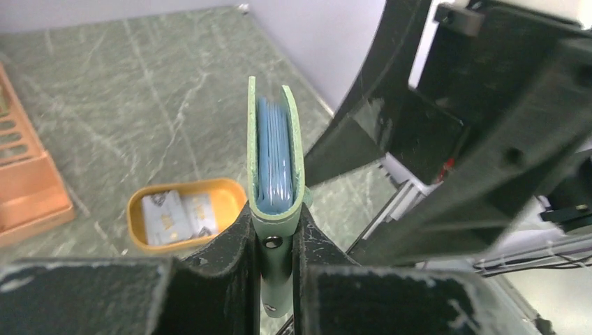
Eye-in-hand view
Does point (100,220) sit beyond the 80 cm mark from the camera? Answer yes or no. no
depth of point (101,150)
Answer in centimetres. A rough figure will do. about 51 cm
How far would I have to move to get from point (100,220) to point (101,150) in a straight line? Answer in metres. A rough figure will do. about 0.13 m
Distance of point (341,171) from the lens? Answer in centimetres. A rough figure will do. about 18 cm
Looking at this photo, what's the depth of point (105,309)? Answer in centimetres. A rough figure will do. about 3 cm
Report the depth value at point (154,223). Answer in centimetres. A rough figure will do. about 47 cm
